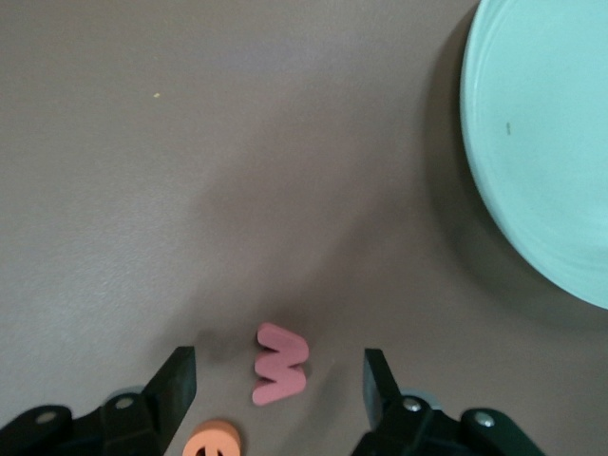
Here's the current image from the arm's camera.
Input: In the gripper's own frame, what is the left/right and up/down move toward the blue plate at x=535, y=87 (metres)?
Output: You'd move 0.126 metres right and 0.128 metres up.
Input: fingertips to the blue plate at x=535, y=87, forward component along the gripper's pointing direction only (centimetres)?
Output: 3.2 centimetres or so.
